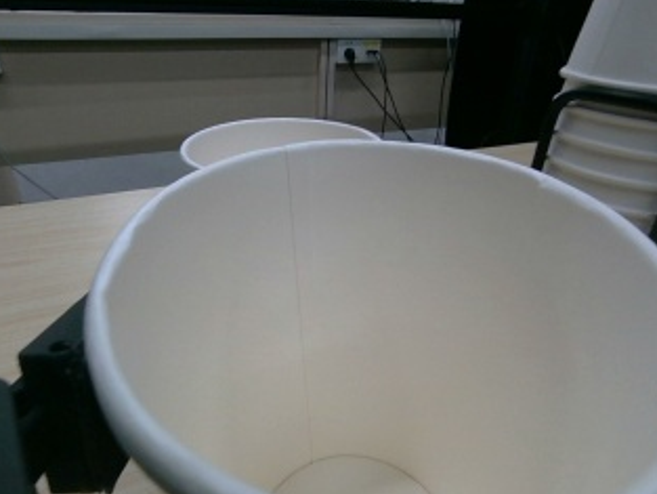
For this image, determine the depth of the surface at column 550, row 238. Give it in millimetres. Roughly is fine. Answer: 98 millimetres.
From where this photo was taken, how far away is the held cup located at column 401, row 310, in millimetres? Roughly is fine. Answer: 147 millimetres.
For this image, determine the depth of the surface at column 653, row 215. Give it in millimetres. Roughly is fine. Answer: 221 millimetres.
